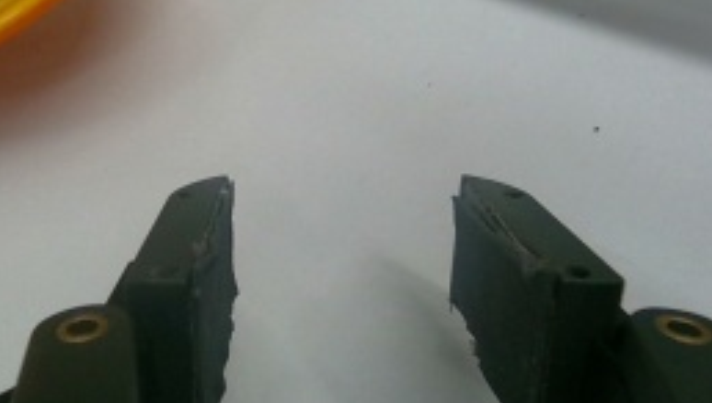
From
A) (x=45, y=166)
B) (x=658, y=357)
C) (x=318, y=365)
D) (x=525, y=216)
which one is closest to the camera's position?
(x=658, y=357)

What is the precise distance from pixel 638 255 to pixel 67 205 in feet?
0.430

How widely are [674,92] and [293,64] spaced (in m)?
0.096

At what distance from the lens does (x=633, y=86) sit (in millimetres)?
155

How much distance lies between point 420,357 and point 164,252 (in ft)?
0.204

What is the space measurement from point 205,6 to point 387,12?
57 millimetres

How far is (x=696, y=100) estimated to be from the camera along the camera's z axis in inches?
5.94

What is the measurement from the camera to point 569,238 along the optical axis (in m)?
0.080

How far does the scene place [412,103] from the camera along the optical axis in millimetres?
156

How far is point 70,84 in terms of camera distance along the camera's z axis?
169mm

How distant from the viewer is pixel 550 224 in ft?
0.274

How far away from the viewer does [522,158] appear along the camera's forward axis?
0.144 meters

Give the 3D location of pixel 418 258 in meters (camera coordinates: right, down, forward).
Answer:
(0.013, 0.012, 0.131)

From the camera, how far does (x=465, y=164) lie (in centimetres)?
14.5

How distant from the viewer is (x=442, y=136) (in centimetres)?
14.9

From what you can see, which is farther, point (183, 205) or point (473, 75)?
point (473, 75)

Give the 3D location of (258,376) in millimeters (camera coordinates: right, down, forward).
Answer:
(-20, 35, 118)

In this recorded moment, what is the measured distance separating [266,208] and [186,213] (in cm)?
5.5

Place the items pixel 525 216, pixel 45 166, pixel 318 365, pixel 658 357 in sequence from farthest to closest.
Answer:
pixel 45 166 → pixel 318 365 → pixel 525 216 → pixel 658 357

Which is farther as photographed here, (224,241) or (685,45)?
(685,45)

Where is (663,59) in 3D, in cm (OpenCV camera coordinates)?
(7.7, -3.6, 15.9)

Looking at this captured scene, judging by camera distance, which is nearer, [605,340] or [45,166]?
[605,340]
